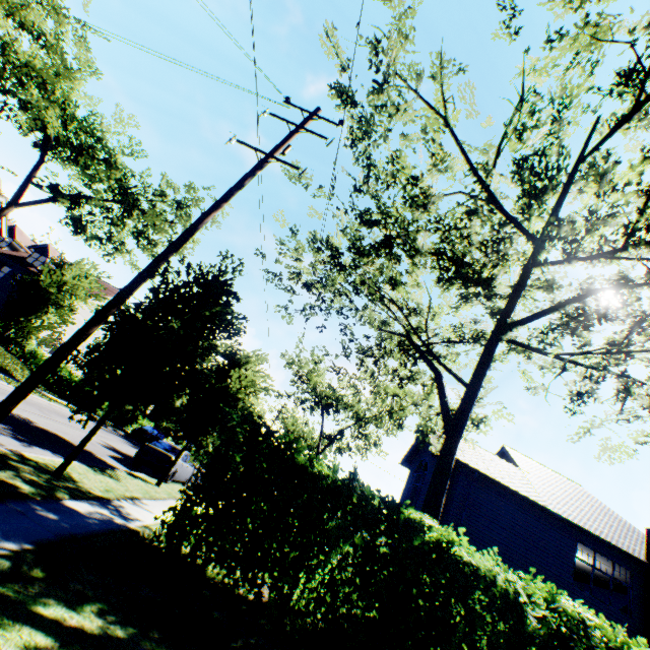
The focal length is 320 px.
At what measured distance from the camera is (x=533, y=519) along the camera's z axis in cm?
1639

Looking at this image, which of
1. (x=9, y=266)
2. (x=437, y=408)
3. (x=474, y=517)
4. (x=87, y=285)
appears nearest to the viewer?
(x=437, y=408)

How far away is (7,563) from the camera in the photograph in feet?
11.8

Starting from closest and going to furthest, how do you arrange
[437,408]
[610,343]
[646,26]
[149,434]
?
[646,26] < [610,343] < [437,408] < [149,434]

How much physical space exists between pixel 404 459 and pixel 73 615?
66.8 feet

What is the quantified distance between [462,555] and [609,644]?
381 cm

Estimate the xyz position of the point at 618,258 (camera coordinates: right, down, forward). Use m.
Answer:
(7.23, -1.64, 8.02)

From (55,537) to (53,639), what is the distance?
6.81 feet

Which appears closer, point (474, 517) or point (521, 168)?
point (521, 168)

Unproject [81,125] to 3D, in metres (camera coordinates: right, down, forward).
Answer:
(-14.68, -12.04, 19.61)

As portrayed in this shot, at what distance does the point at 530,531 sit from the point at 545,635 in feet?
39.6

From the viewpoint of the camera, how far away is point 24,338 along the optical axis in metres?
16.6

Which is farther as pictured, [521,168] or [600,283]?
[600,283]

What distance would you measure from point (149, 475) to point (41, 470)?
28.7ft

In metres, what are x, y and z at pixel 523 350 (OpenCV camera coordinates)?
(6.45, 0.84, 10.56)

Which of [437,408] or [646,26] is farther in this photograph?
[437,408]

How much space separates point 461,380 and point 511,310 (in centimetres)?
244

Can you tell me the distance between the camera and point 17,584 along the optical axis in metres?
3.55

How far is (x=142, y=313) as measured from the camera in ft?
27.5

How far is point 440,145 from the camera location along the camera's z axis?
28.3 ft

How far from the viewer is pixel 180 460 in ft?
52.7

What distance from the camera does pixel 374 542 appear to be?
22.1ft

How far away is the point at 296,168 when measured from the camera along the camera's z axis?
8.93m
